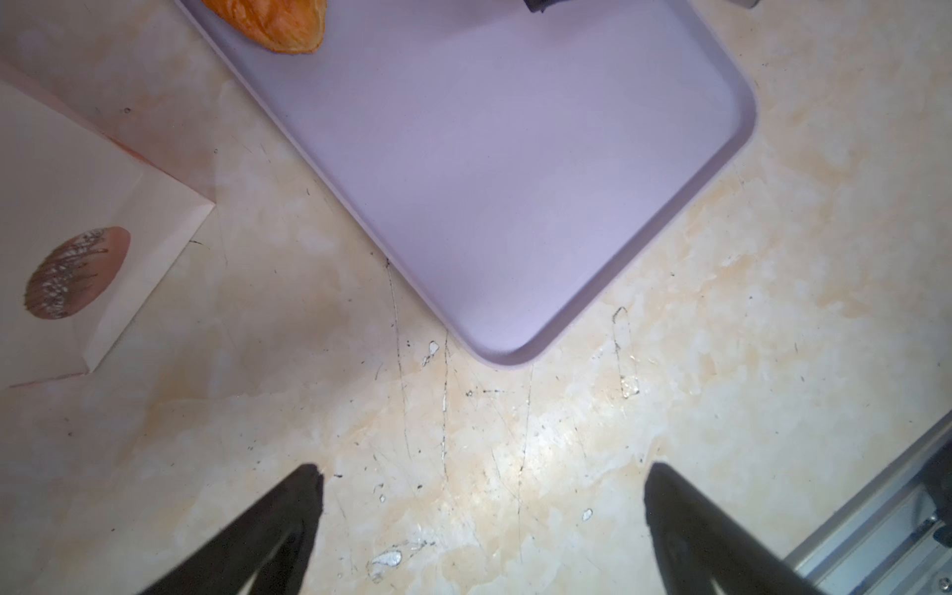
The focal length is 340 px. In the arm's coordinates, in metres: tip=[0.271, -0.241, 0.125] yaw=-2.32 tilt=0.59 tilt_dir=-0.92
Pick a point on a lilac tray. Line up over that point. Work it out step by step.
Lilac tray: at (513, 139)
Going straight down, the gripper lands at: (458, 403)
Gap right in the image ≈ 0.035 m
Gap up in the image ≈ 0.159 m
Image right, in the arm's axes = (cos(yaw), sin(yaw)) = (cos(-2.32), sin(-2.32)) = (-0.681, -0.732)
Image up, in the arm's axes = (-sin(yaw), cos(yaw)) = (0.732, -0.681)
Move = gap right × image right + gap up × image up = 0.035 × (-0.681, -0.732) + 0.159 × (0.732, -0.681) = (0.093, -0.134) m
Target = tip + move = (0.271, -0.241) + (0.093, -0.134) = (0.364, -0.375) m
Distance to move = √(0.093² + (-0.134)²) = 0.163 m
Lined up before moving (within 0.02 m)? 0.163 ≥ 0.02, so no
